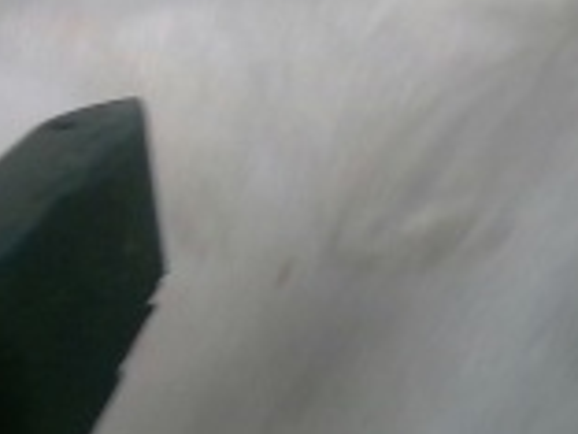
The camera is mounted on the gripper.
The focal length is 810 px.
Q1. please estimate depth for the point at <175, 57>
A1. 14.4 centimeters.

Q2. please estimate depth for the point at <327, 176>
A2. 13.0 centimeters.

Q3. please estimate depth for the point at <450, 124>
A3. 13.1 centimeters.

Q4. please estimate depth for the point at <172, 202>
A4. 13.2 centimeters.

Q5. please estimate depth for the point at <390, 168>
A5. 12.9 centimeters.

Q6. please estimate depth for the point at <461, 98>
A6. 13.2 centimeters.

